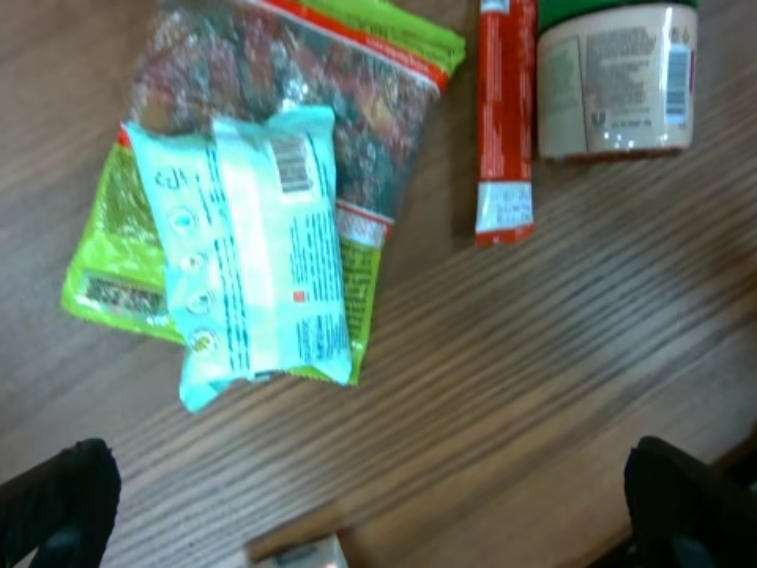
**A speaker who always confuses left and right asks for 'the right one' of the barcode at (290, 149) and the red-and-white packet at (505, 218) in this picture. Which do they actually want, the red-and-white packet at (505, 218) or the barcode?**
The barcode.

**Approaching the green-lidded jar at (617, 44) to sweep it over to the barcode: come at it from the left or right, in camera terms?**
Right.

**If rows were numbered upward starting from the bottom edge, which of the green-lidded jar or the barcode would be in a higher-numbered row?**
The green-lidded jar.

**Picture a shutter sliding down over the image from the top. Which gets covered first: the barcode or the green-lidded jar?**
The green-lidded jar.

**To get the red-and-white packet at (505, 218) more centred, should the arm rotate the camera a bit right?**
Yes.

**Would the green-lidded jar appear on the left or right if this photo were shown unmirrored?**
Right.

